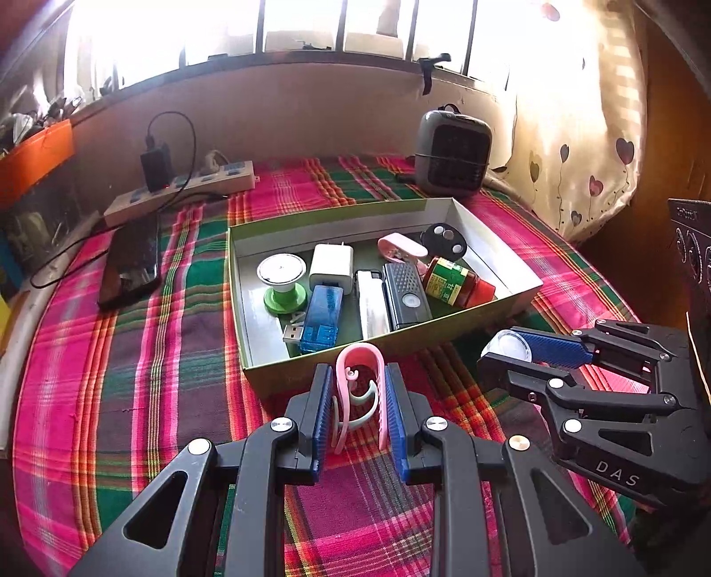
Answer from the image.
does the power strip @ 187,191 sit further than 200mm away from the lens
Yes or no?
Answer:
yes
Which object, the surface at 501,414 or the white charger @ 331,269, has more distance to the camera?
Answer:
the white charger @ 331,269
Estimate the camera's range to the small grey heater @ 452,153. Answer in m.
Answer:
approximately 0.336m
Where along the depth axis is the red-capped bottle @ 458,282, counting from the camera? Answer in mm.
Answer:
approximately 196mm
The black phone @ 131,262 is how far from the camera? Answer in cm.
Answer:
approximately 21.4cm
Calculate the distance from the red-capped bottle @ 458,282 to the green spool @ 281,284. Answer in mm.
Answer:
approximately 128mm
